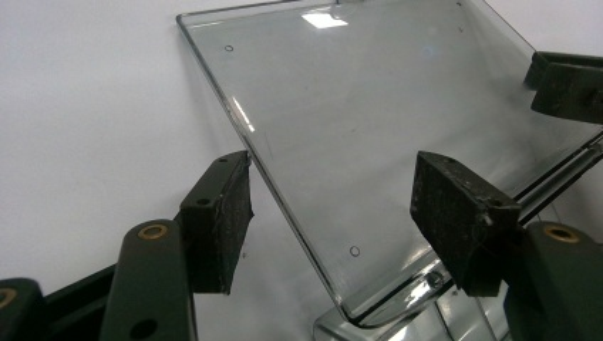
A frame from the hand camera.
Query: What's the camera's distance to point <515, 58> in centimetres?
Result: Maybe 21.3cm.
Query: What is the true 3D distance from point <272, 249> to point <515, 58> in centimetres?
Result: Approximately 21.5cm.
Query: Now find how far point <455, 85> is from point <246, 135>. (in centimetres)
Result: Around 13.2cm, point to point.
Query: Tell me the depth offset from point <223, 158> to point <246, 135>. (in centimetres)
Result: 3.4cm farther.
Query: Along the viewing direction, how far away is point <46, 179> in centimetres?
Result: That's 9.6cm.
